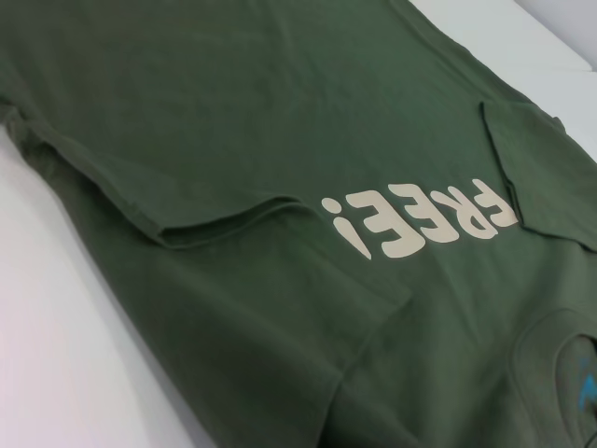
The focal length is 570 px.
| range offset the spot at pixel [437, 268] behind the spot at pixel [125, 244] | 3.5 inches. |
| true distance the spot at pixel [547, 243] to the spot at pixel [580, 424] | 6.2 inches. |
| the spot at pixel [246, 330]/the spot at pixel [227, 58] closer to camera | The spot at pixel [246, 330]. |
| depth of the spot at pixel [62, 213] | 10.5 inches. |
